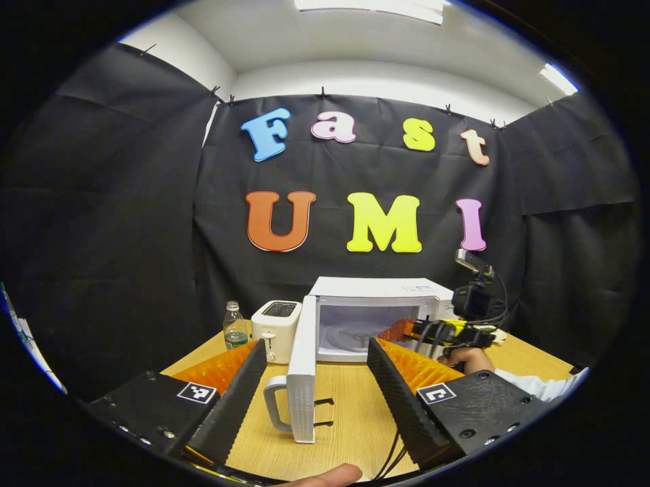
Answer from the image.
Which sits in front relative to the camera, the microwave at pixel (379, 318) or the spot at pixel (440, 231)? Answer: The microwave at pixel (379, 318).
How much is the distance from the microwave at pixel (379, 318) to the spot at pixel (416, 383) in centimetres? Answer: 50 cm.
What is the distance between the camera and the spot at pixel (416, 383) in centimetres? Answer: 8 cm.
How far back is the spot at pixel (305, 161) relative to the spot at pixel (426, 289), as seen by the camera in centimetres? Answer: 36 cm.
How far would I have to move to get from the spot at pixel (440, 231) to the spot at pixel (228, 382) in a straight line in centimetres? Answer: 99 cm.
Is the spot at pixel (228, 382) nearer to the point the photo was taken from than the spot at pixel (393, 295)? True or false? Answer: True.
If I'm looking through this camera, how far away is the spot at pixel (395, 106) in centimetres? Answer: 92 cm.
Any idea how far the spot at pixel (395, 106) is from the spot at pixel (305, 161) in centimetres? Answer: 64 cm.
